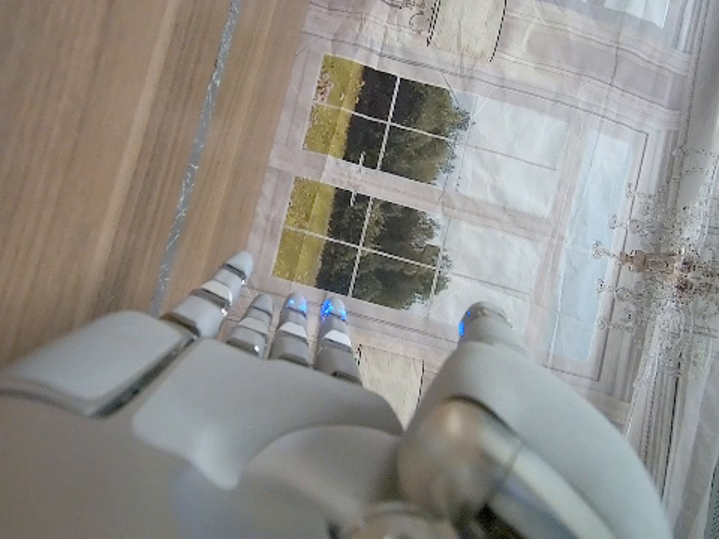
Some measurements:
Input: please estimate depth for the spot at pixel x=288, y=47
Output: Around 470 mm
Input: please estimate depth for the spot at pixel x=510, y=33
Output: Around 582 mm
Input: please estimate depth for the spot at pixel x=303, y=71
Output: Around 537 mm
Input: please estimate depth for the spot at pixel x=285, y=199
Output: Around 518 mm
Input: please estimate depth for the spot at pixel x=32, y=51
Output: Around 108 mm
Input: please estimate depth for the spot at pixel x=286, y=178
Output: Around 521 mm
